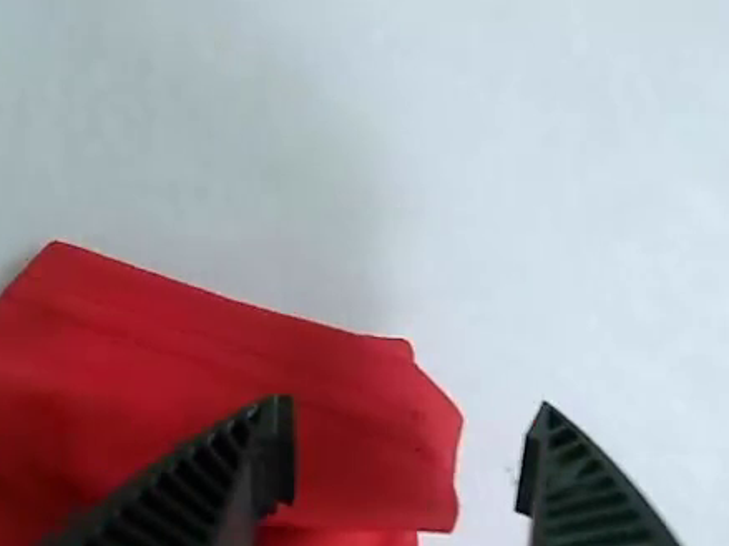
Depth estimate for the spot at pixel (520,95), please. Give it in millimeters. 189 mm
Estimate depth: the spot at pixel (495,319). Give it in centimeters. 18.4 cm
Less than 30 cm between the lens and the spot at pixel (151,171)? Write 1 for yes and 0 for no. 1
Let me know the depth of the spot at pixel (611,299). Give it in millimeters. 187 mm
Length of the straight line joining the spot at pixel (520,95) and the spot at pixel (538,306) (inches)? 2.1 in
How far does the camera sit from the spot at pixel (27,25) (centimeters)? 17.6 cm
